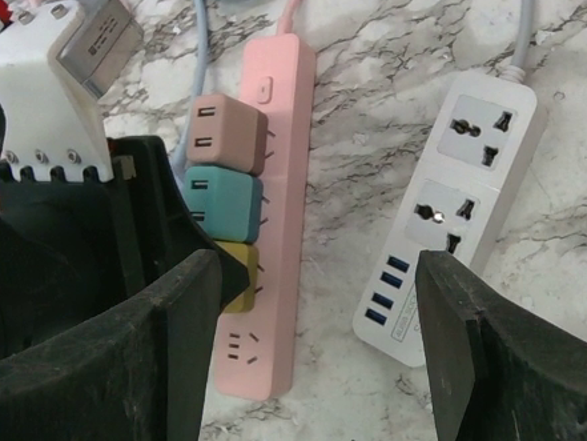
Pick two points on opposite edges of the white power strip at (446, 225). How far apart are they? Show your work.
Real size ≈ 15.8 cm
Edges: (392, 358), (507, 81)
Apparent size = √((507 - 392)² + (358 - 81)²) = 300 px
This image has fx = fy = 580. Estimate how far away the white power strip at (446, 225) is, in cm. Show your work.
Distance = focal length · real size / apparent size = 580 · 15.8 / 300 = 30.5 cm
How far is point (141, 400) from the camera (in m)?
0.088
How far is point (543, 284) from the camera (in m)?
0.307
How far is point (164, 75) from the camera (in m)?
0.454
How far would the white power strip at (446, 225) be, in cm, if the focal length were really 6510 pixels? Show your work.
Distance = focal length · real size / apparent size = 6510 · 15.8 / 300 = 342.9 cm
